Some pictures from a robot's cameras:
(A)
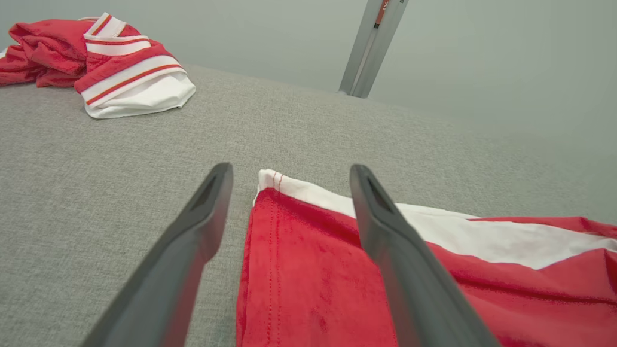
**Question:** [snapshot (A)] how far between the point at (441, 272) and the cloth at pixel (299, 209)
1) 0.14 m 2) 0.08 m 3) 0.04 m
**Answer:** 1) 0.14 m

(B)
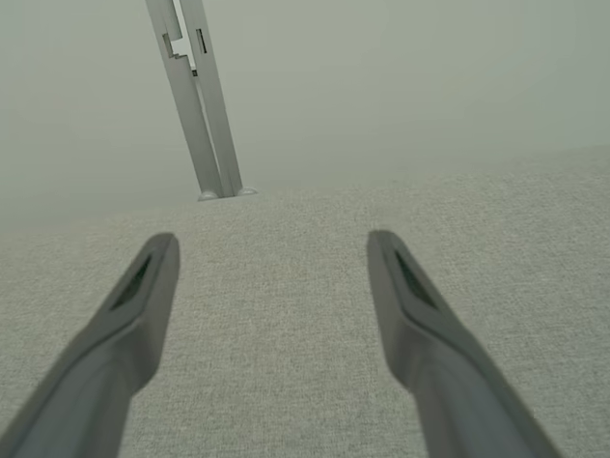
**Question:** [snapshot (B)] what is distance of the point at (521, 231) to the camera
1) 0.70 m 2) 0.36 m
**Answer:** 2) 0.36 m

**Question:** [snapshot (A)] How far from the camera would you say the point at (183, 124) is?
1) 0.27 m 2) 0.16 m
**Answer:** 1) 0.27 m

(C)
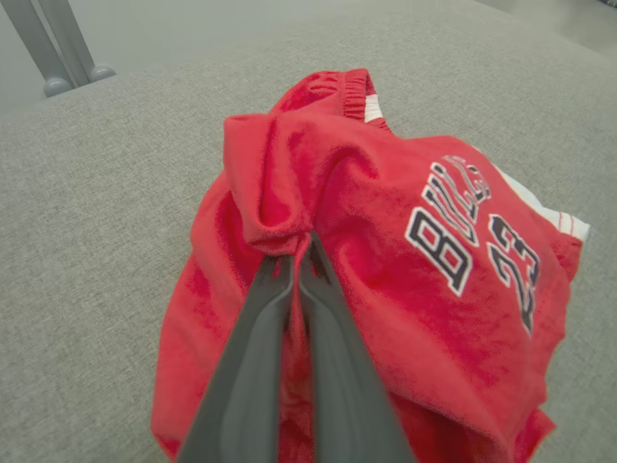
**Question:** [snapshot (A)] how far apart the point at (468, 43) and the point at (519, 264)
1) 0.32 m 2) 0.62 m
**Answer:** 2) 0.62 m

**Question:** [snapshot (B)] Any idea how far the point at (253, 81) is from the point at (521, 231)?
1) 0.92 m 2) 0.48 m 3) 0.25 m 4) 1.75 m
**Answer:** 2) 0.48 m

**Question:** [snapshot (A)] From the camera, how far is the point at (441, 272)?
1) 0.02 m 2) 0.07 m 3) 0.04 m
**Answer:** 2) 0.07 m

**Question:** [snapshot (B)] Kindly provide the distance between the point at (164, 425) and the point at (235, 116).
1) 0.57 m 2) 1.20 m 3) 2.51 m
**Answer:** 1) 0.57 m

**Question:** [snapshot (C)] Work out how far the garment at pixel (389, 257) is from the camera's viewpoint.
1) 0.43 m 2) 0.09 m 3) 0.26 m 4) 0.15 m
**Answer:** 2) 0.09 m

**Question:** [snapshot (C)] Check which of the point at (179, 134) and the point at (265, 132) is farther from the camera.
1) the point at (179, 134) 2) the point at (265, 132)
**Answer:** 1) the point at (179, 134)

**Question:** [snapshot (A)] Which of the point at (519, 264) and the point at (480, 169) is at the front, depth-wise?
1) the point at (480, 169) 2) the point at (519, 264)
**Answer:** 2) the point at (519, 264)

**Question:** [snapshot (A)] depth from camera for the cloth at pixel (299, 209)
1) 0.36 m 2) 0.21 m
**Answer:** 2) 0.21 m

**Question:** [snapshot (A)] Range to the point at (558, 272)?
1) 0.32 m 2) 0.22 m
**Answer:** 2) 0.22 m

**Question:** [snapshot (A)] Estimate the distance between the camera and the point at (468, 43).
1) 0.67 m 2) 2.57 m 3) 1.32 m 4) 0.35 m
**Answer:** 1) 0.67 m

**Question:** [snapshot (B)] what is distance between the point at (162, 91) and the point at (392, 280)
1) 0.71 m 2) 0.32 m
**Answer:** 1) 0.71 m

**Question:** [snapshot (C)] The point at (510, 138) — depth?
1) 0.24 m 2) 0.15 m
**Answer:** 1) 0.24 m

